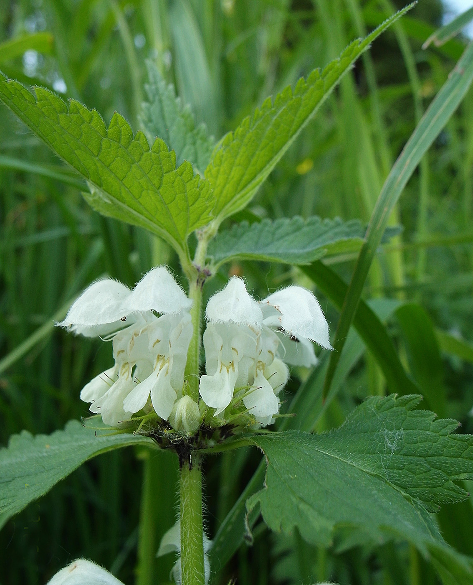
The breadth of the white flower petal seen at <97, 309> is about 0.8cm.
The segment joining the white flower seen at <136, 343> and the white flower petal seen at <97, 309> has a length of 0.9cm.
